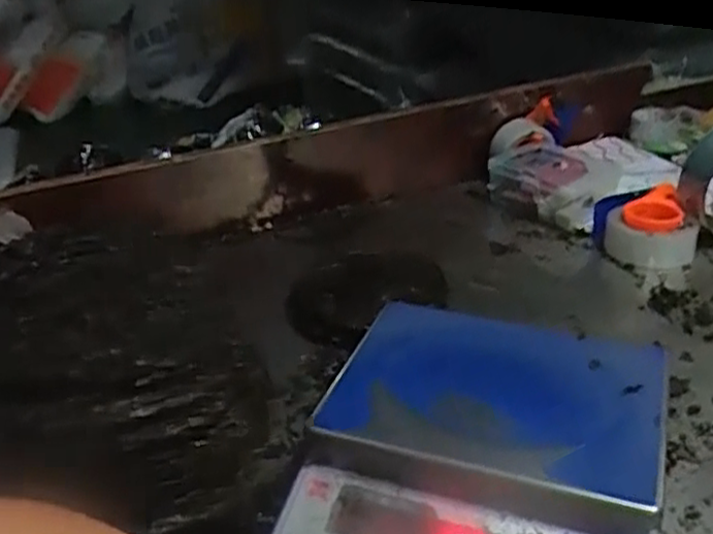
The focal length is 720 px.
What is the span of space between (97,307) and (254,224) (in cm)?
58.2

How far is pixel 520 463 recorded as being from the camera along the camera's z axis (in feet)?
1.814

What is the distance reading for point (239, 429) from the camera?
0.529 meters

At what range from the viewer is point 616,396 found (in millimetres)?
593

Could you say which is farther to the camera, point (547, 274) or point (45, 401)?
point (547, 274)

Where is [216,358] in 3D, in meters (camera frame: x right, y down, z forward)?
(-0.104, 0.068, 0.540)

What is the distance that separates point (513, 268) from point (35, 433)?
2.301 ft

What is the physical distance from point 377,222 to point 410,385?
0.529 meters

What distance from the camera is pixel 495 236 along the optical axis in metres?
1.078

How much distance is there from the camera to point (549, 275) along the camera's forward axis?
101.6cm

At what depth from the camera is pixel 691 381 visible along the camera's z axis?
77.1 cm

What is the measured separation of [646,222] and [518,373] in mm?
496

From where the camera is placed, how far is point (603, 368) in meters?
0.629

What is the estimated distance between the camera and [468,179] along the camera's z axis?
1239 millimetres

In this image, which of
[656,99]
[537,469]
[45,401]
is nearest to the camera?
[45,401]

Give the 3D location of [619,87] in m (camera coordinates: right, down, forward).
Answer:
(0.482, -0.330, 1.314)

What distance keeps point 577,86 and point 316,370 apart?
697 mm

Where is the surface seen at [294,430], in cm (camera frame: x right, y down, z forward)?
(-6.4, 17.0, 75.4)

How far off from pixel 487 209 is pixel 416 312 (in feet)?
1.569

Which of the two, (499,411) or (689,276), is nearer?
(499,411)

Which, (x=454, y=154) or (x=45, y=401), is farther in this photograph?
(x=454, y=154)

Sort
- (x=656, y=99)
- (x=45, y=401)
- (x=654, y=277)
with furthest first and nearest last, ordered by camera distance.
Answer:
(x=656, y=99) → (x=654, y=277) → (x=45, y=401)

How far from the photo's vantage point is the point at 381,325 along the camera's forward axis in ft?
2.293
